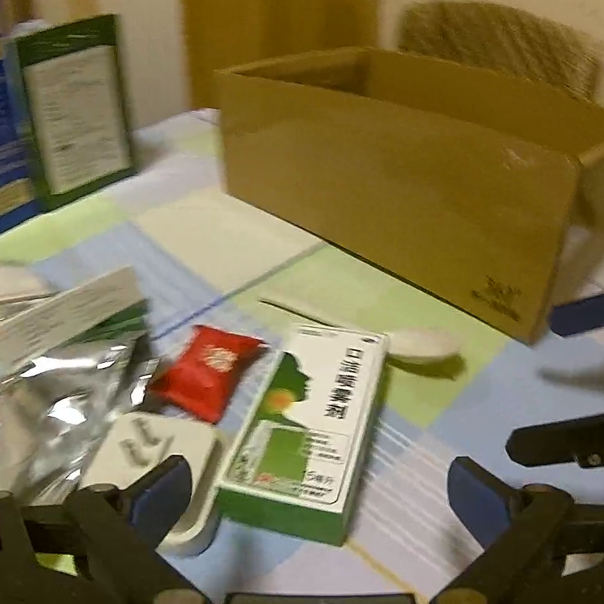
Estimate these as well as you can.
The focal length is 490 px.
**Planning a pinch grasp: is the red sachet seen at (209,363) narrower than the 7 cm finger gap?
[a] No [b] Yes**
[b]

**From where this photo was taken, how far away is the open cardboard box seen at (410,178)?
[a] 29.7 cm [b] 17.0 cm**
[a]

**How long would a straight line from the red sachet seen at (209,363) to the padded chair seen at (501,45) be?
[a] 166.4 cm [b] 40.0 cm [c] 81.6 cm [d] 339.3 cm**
[c]

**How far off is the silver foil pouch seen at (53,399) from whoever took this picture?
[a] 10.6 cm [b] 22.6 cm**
[b]

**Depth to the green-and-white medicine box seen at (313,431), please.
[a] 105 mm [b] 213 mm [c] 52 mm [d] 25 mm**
[b]

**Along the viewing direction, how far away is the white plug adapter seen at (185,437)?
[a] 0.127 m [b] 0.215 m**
[b]

